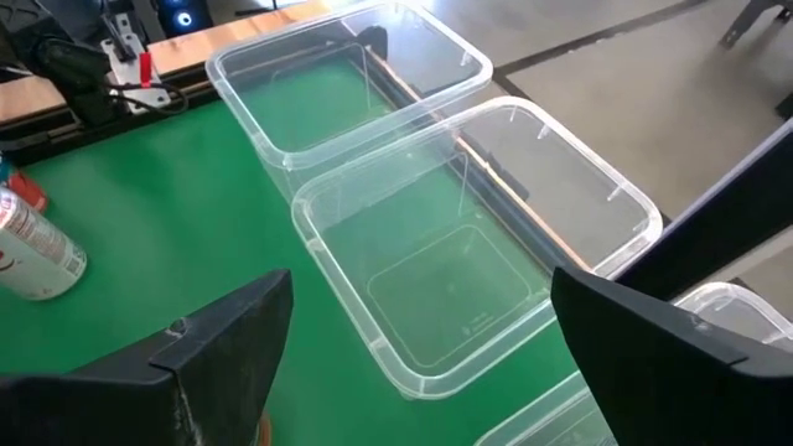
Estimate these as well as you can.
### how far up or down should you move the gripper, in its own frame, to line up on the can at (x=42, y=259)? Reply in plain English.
The TCP, moving up or down in the gripper's own frame to center on the can at (x=42, y=259), needs to go 11.1 cm down.

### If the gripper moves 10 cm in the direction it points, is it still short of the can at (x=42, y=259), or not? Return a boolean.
true

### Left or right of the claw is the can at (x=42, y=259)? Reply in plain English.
Relative to the gripper, the can at (x=42, y=259) is on the left.

